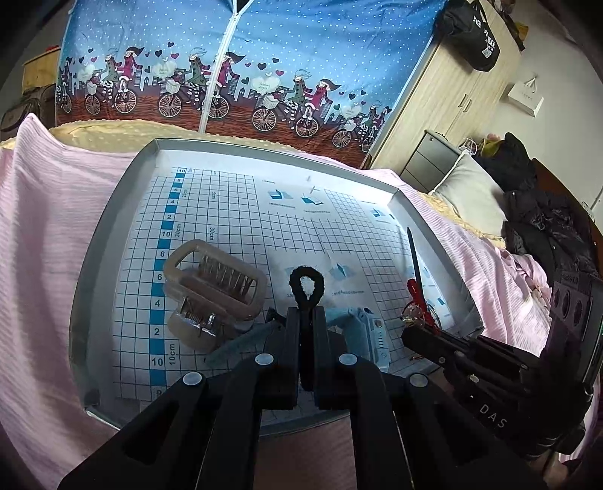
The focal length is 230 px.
Question: How far into the scene is the point at <138, 100>, counting from the camera? Reply in plain English.
Answer: About 53 centimeters.

Question: Tell me the distance from the camera to the point at <262, 127>. Reply in plain English.
Answer: Close to 78 centimeters.

Question: Checking: how far is the point at <350, 179> from my camera right now? Reply in plain English.
Answer: 30 centimeters or so.

Question: What's the spatial distance between the point at <221, 230> and the point at <323, 323>? Reply in plain English.
Answer: Somewhere around 12 centimeters.

